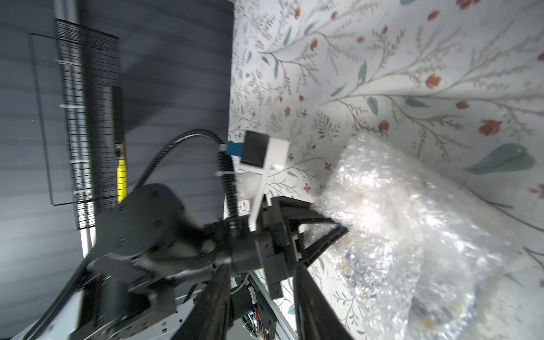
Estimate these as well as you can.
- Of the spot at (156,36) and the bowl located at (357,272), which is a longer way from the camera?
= spot at (156,36)
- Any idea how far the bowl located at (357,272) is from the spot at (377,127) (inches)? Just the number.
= 5.6
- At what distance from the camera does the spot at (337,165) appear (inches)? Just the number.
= 7.1
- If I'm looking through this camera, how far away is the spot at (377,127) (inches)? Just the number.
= 8.4
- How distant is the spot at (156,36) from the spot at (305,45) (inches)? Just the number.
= 17.6
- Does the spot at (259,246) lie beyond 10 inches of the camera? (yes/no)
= no
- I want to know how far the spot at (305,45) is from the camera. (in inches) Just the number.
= 11.8
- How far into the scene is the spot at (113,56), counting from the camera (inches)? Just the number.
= 18.9
